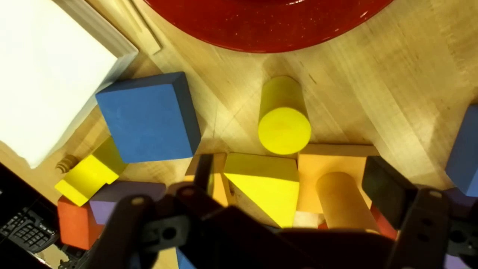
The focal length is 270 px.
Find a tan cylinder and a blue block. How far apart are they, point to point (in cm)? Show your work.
Tan cylinder: pixel (347, 214), depth ≈ 22.2 cm
Blue block: pixel (145, 104), depth ≈ 24.0 cm
Gap across the image ≈ 19.4 cm
Depth gap = 24.0 - 22.2 = 1.8 cm
Straight-line distance = sqrt(gap across the image^2 + depth gap^2) = sqrt(19.4^2 + 1.8^2) = 19.5 cm
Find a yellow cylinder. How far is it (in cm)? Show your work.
Position in the image: (284, 124)
Edge pixels: (258, 121), (306, 109)
Span in pixels = sqrt((306 - 258)^2 + (121 - 109)^2) = 49 px
Physical span ≈ 3.6 cm
Distance from the camera = focal length * physical span / span in pixels = 270 * 3.6 / 49 = 19.8 cm
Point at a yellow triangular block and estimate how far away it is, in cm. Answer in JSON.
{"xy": [263, 175], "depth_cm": 26.5}
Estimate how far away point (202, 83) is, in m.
0.265
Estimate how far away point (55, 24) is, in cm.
21.9
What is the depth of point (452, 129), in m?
0.257
